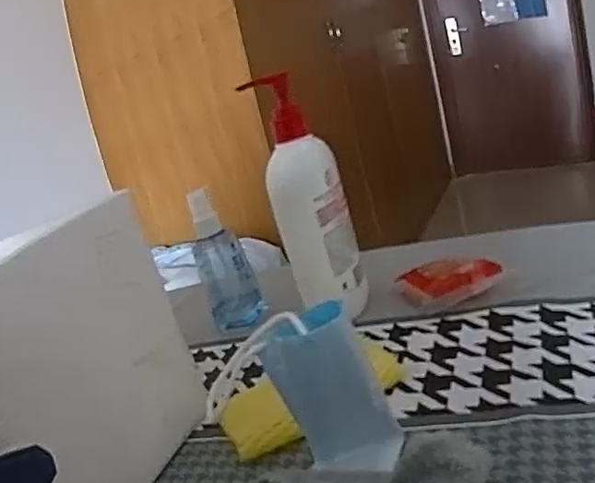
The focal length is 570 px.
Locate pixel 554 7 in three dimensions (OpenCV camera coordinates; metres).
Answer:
(1.532, -1.623, 3.240)

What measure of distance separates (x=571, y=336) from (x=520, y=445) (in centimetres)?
10.5

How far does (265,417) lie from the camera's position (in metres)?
0.32

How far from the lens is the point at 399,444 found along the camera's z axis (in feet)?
0.89

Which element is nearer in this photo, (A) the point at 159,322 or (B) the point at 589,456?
(B) the point at 589,456

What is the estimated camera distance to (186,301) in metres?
0.63

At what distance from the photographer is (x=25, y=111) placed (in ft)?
4.87

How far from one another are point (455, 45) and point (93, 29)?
8.710ft

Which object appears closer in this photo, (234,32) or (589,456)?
(589,456)

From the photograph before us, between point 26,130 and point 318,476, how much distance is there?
154.8cm

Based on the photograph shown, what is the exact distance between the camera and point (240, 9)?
1466mm

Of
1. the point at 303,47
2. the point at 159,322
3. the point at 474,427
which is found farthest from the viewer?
the point at 303,47

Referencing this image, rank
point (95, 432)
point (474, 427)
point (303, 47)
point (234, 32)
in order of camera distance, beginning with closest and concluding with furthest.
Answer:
point (474, 427) → point (95, 432) → point (234, 32) → point (303, 47)

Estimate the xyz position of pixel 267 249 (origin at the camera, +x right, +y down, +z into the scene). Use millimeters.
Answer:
(-85, 20, 1584)

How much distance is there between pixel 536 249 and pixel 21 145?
145.5cm

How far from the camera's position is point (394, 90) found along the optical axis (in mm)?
2791

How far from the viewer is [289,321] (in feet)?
0.80

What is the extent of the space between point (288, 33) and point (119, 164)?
65.1cm

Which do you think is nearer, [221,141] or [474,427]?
[474,427]

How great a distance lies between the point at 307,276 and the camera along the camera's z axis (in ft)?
1.38

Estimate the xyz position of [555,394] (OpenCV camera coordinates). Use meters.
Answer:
(0.137, 0.081, 0.271)

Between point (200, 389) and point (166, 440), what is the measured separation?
0.05 meters

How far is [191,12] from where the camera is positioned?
148.6 centimetres
